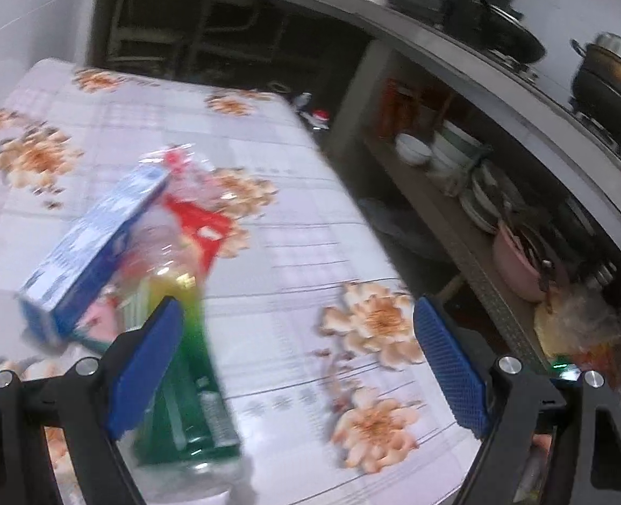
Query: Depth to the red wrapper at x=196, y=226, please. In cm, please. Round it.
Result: around 34 cm
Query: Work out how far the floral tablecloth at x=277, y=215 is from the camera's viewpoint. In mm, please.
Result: around 408 mm
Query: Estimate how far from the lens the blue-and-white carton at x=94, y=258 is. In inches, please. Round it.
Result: around 8 in
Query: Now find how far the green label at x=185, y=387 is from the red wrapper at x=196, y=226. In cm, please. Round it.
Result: around 20 cm
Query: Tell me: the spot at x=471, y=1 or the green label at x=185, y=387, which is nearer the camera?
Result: the green label at x=185, y=387
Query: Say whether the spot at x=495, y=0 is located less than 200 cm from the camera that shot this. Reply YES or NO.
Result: YES
